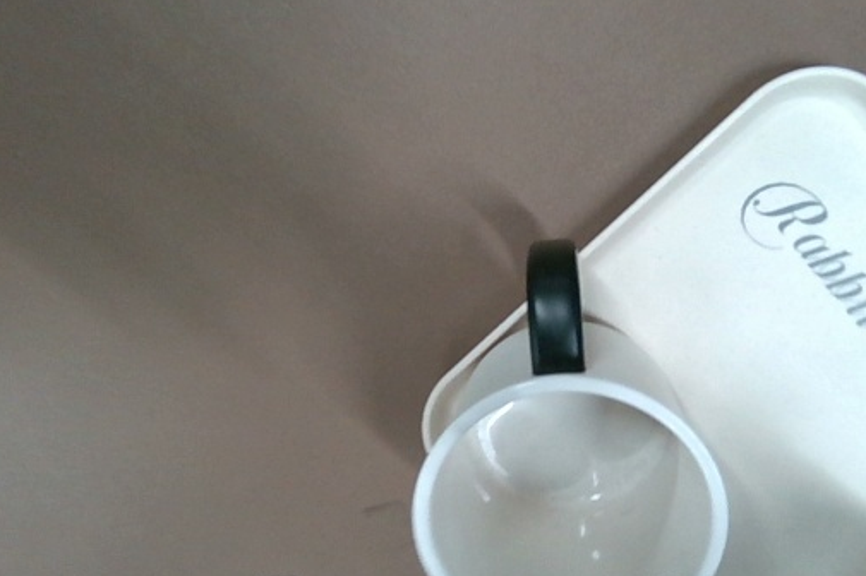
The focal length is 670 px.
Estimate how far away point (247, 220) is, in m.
0.266
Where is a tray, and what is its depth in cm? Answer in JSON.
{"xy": [858, 347], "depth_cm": 26.4}
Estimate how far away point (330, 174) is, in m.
0.258
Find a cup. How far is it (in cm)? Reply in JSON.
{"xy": [568, 492], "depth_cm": 28.5}
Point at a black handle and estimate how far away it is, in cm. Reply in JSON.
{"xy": [553, 259], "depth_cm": 19.5}
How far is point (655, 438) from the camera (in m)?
0.277
